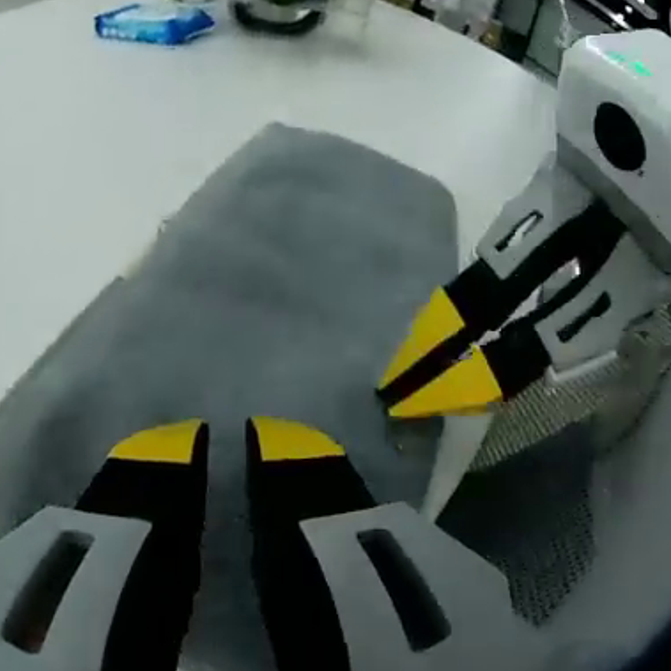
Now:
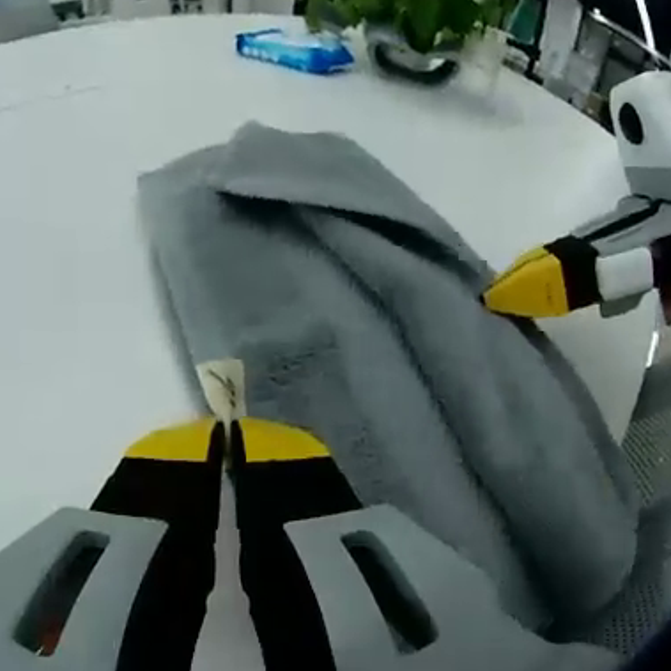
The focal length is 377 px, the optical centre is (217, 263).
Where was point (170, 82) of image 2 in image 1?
[31, 81]
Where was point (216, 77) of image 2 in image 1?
[79, 65]
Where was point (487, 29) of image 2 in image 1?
out of view
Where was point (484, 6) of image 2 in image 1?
out of view
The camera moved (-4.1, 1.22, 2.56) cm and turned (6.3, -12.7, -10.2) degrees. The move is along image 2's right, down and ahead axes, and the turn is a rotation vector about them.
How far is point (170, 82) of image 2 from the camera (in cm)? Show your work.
Match in image 1: (31, 81)
Lens distortion: too large to triangulate
Depth ≈ 41.7 cm
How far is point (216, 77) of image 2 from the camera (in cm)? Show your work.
Match in image 1: (79, 65)
Lens distortion: too large to triangulate
Depth ≈ 44.0 cm
